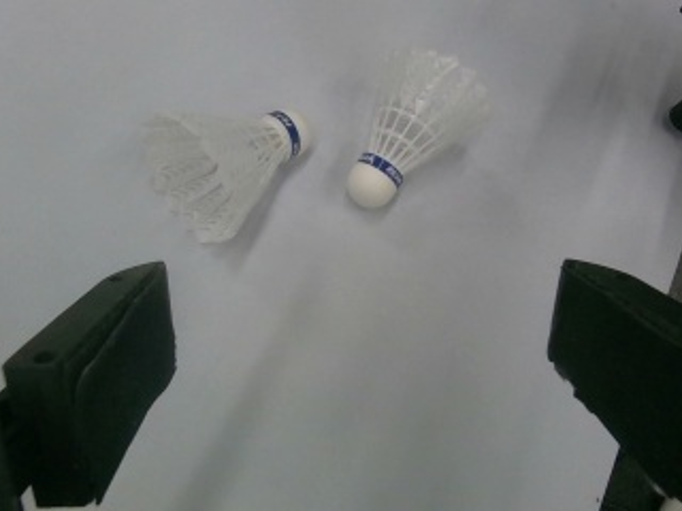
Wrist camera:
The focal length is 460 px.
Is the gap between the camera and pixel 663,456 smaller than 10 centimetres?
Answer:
yes
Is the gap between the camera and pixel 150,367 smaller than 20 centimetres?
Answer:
yes
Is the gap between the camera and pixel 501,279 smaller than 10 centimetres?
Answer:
no
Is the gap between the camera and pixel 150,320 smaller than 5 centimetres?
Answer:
no
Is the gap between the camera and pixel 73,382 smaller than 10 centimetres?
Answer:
yes
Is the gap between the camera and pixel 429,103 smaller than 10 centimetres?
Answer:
no
